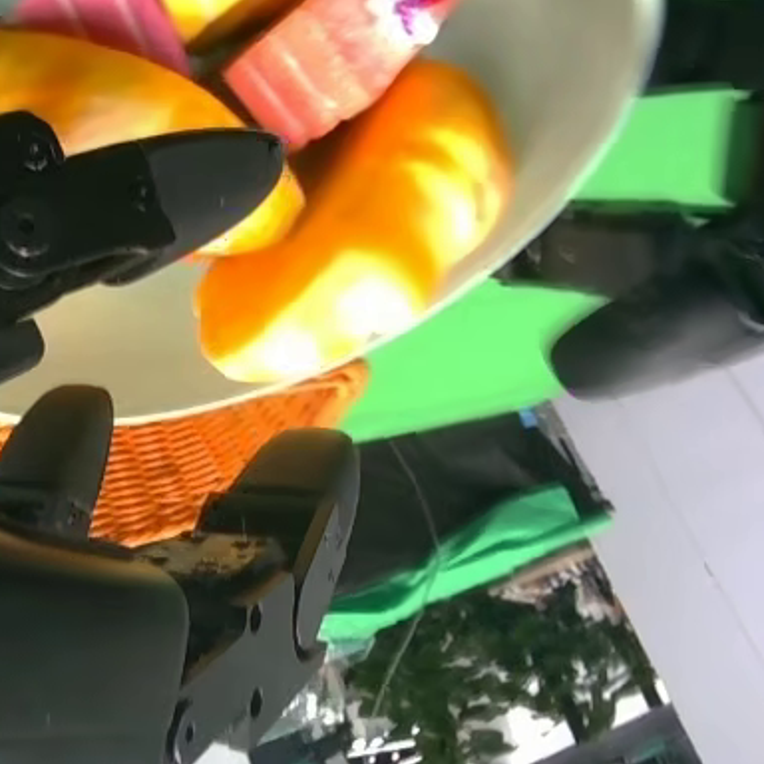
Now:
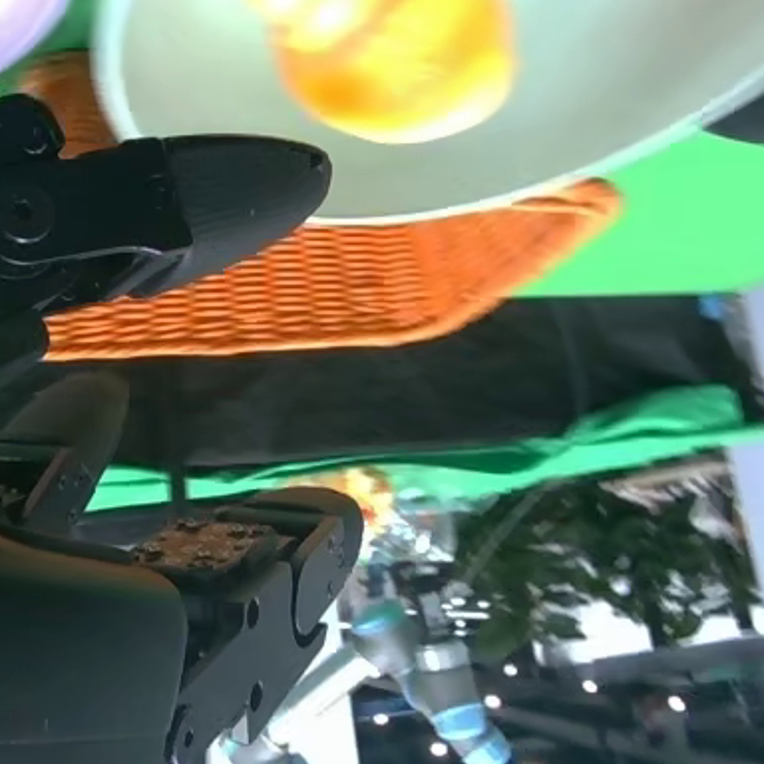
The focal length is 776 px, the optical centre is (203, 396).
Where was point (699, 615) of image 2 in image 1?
[608, 699]
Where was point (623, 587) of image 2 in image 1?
[535, 687]
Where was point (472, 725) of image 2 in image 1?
out of view
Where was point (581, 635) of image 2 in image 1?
[508, 746]
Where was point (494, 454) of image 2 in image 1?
[364, 596]
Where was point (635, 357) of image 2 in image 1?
[472, 474]
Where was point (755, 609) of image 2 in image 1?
[655, 681]
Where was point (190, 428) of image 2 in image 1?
hidden
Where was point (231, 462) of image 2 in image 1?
hidden
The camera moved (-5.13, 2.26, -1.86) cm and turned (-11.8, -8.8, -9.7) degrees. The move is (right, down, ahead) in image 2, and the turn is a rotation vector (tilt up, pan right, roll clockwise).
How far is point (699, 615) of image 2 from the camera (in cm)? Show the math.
In image 1: (608, 699)
Lens distortion: small
Without the rotation = (608, 699) rotated by (11.8, 8.8, 9.7) degrees = (692, 619)
Shift in x = 692 - 699 = -7 px, too small to triangulate
Depth ≈ 415.6 cm
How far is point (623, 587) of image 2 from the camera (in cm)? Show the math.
In image 1: (535, 687)
Lens distortion: small
Without the rotation = (535, 687) rotated by (11.8, 8.8, 9.7) degrees = (617, 592)
Shift in x = 617 - 623 = -6 px, too small to triangulate
Depth ≈ 415.7 cm
